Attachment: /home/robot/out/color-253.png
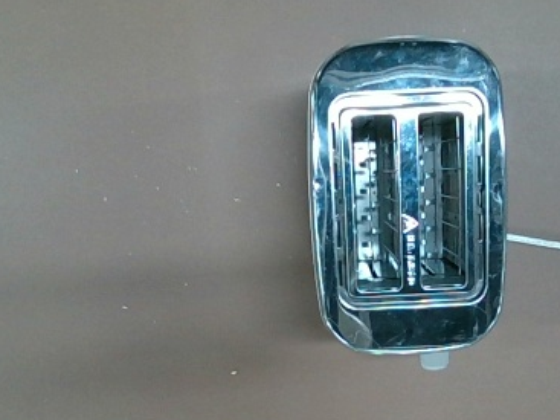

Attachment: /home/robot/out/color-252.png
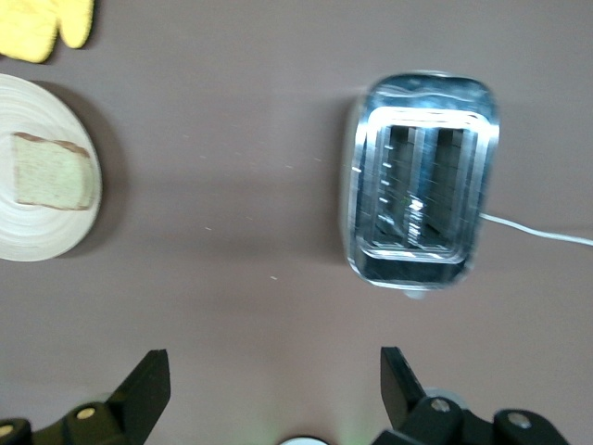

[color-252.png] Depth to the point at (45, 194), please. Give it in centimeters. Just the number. 58.4
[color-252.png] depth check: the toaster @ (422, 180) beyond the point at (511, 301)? no
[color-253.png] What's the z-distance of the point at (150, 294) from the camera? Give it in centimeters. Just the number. 66.5
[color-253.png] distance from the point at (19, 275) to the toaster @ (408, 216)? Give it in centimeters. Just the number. 45.0
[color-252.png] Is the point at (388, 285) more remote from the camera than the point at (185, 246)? no
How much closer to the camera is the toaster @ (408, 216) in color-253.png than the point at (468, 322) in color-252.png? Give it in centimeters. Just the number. 16.9
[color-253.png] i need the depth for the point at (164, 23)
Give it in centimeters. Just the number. 64.6
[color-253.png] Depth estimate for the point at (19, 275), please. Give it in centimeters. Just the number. 67.5
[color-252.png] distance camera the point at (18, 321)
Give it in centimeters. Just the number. 67.8
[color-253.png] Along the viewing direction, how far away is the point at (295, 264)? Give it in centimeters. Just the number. 65.0
